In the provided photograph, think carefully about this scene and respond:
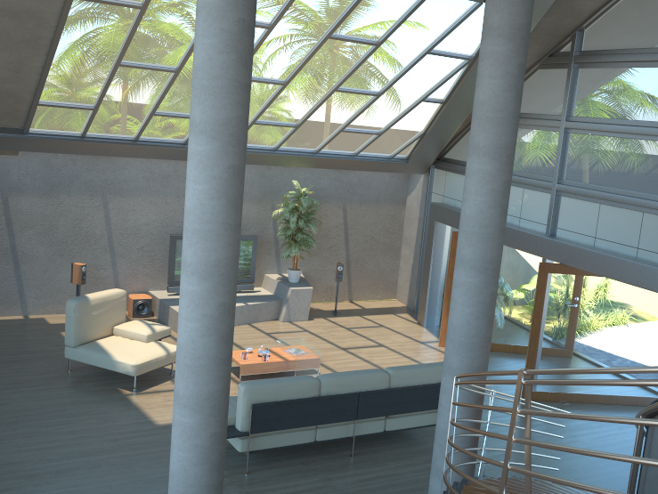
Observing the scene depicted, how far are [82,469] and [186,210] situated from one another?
3910 millimetres

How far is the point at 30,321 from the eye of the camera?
1276 cm

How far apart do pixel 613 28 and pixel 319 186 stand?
21.4ft

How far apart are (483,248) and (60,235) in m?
8.78

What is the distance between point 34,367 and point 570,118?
8025 millimetres

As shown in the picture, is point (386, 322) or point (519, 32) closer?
point (519, 32)

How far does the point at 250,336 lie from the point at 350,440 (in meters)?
4.20

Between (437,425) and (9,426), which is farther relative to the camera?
(9,426)

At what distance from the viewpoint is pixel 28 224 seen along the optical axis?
1284 centimetres

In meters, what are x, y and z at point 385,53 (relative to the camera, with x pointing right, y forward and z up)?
(0.77, 10.61, 2.60)

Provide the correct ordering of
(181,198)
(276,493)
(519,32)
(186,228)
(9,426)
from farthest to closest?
1. (181,198)
2. (9,426)
3. (276,493)
4. (519,32)
5. (186,228)

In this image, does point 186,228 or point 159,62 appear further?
point 159,62

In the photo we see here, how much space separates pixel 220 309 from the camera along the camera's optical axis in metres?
5.32

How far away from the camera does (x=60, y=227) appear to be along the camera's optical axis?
1306cm

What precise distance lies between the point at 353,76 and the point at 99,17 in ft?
11.9

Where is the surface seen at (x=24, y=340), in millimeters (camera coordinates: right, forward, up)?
(-4428, 11803, -1365)

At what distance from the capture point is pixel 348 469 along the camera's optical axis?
8.36m

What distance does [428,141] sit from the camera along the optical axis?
13.6m

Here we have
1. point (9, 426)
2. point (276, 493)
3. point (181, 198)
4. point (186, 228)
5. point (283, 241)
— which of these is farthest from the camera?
point (283, 241)

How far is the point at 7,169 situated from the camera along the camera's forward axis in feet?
41.1

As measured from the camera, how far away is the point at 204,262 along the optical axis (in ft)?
17.2

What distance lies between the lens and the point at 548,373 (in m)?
2.76

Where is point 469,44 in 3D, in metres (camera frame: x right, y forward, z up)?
(1.92, 10.68, 2.75)
